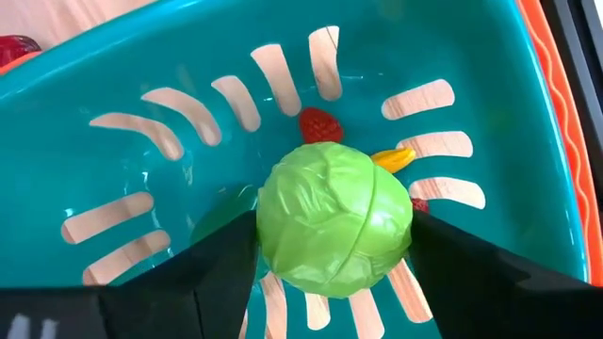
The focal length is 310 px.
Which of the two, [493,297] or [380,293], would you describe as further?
[380,293]

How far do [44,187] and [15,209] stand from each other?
13 millimetres

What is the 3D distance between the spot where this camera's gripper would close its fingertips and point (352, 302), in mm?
88

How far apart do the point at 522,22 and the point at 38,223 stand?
20.5cm

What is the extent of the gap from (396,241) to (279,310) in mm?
129

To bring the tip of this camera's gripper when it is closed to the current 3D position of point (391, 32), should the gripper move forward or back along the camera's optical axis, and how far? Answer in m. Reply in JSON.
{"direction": "forward", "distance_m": 0.019}

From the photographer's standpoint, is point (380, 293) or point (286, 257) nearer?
point (286, 257)

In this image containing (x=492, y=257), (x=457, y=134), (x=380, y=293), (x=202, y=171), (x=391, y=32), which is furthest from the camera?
(x=202, y=171)

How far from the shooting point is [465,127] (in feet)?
0.466

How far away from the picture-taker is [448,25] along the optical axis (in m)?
0.112

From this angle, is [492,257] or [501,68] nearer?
[492,257]

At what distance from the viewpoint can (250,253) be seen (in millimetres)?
91

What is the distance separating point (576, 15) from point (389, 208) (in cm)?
17.9

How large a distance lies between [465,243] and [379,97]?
119 mm

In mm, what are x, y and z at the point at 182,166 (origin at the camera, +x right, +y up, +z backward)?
(-78, 2, -191)

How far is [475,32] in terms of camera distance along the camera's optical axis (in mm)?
106

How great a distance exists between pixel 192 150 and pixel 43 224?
80mm

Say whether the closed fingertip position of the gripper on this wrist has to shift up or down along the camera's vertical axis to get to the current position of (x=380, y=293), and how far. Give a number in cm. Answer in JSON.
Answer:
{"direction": "down", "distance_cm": 5.1}

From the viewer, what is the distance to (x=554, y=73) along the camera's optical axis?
0.102 meters

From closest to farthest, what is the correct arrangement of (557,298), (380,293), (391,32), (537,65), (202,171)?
(557,298), (537,65), (391,32), (380,293), (202,171)

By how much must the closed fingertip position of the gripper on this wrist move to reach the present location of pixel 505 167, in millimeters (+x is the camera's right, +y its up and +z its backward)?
(72, 20, -17)

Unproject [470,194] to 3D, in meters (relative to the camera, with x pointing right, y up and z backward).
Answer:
(0.084, -0.013, -0.157)

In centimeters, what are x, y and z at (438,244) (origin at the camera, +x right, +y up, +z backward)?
(3.6, -2.0, -8.3)

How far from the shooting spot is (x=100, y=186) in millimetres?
167

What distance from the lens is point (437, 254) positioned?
8.3cm

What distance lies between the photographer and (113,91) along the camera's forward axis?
0.372 ft

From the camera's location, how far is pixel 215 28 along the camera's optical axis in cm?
9.5
